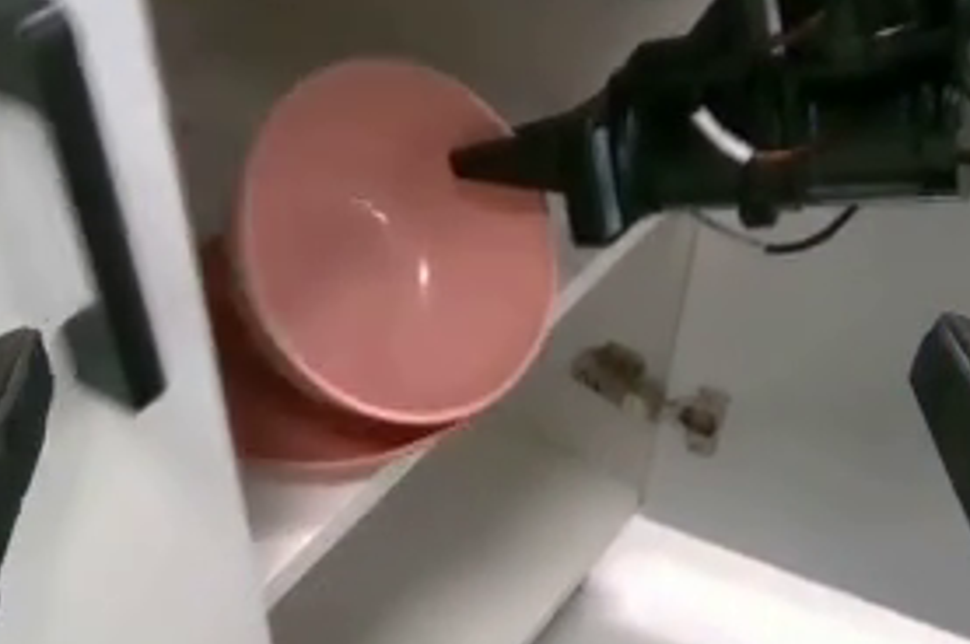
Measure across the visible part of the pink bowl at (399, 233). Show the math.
Actual size ≈ 15.1 cm
Edges: (358, 411), (437, 70)
Apparent size = sqrt((437 - 358)^2 + (411 - 70)^2) = 350 px
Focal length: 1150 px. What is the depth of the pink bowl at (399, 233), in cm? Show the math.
Distance = focal length * actual size / apparent size = 1150 * 15.1 / 350 = 49.6 cm
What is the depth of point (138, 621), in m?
0.355
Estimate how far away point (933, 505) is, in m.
0.724
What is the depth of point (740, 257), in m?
0.671
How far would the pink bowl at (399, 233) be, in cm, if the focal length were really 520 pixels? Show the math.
Distance = focal length * actual size / apparent size = 520 * 15.1 / 350 = 22.4 cm
